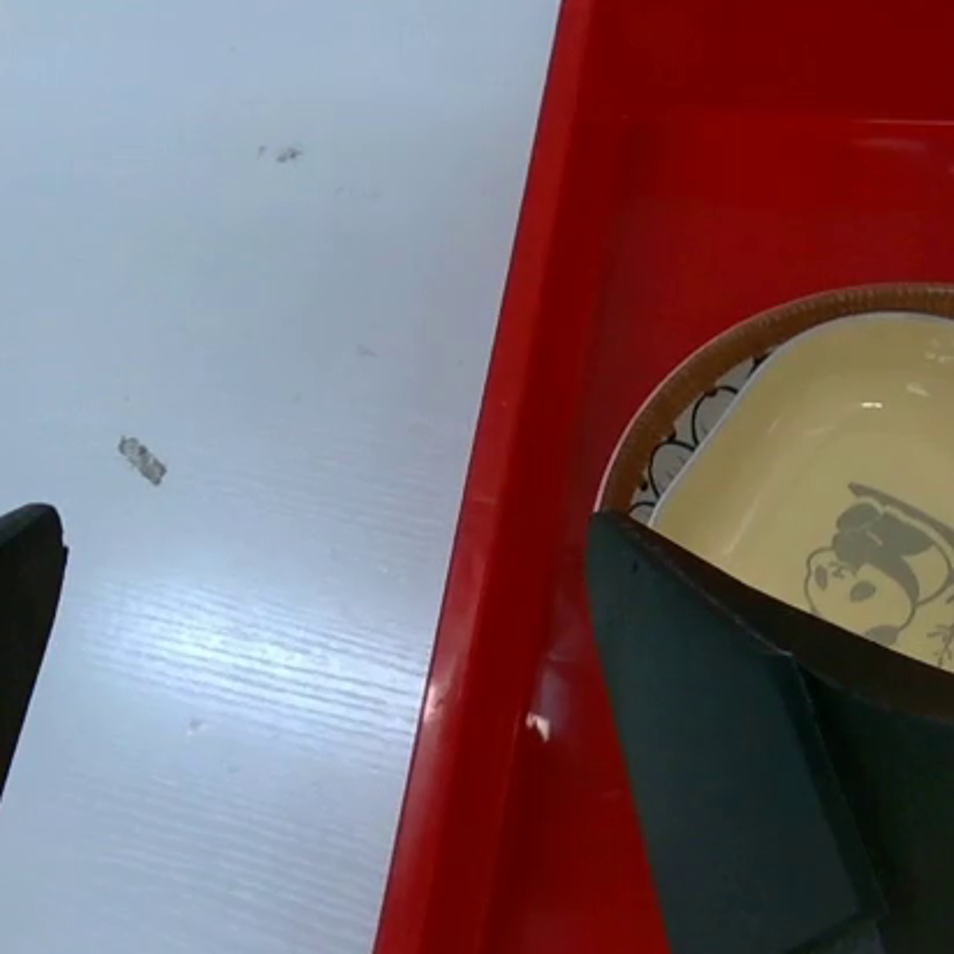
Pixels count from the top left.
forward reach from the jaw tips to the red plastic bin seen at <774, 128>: 0.255 metres.
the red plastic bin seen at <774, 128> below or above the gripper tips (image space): Above.
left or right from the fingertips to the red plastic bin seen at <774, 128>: Right.
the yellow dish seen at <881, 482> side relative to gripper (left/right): Right.
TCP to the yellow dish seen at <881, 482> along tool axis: 0.093 metres.
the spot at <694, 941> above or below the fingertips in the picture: Below.
